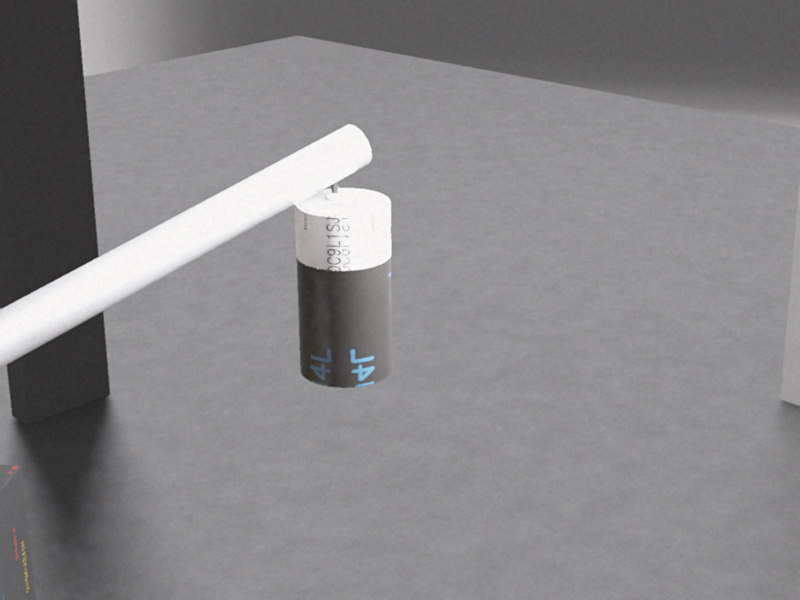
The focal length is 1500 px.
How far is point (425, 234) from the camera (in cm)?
404.8
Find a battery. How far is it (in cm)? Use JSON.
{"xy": [344, 287], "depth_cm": 40.3}
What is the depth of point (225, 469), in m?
2.76
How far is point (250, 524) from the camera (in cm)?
257.0
